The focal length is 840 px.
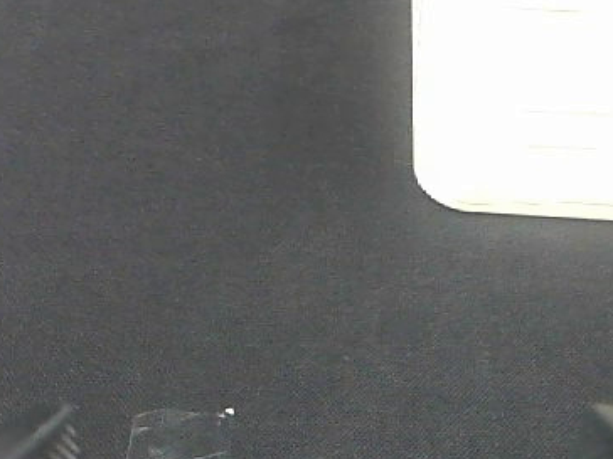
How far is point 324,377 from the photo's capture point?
1.314 feet

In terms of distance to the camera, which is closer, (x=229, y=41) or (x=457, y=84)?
(x=457, y=84)

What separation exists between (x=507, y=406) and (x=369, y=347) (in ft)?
0.23

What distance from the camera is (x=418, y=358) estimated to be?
0.41 metres

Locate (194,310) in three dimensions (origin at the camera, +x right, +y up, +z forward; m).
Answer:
(-0.056, -0.041, 0.425)

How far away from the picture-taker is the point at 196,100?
0.53 m

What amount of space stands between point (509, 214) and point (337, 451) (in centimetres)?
17.4

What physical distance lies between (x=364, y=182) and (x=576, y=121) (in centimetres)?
12.8

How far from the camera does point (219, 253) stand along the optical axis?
0.45m

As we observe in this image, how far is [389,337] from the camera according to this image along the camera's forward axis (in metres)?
0.41

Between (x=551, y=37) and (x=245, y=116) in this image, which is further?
(x=245, y=116)

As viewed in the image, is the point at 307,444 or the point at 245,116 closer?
the point at 307,444

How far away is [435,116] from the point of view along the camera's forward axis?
0.43 m

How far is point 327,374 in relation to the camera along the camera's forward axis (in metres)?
0.40

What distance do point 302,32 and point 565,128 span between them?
0.738 ft

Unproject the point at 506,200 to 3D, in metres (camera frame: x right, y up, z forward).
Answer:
(0.109, 0.016, 0.459)

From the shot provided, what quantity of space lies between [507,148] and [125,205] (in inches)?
8.23

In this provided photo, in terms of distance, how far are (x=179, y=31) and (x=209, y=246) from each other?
0.620 feet

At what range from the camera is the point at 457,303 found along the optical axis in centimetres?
42.9

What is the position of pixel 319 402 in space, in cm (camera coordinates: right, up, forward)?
(0.6, -8.1, 39.2)

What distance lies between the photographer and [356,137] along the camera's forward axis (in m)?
0.51
